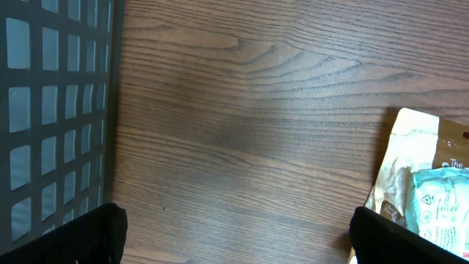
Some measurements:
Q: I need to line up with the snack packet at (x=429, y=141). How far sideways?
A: 19.9 centimeters to the right, roughly.
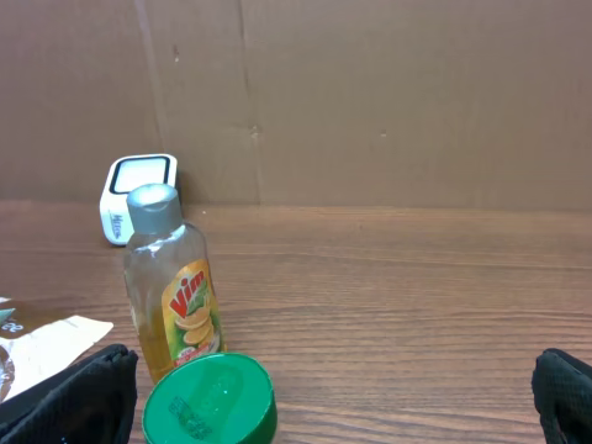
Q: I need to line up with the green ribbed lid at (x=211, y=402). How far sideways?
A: 6.9 centimeters to the left, roughly.
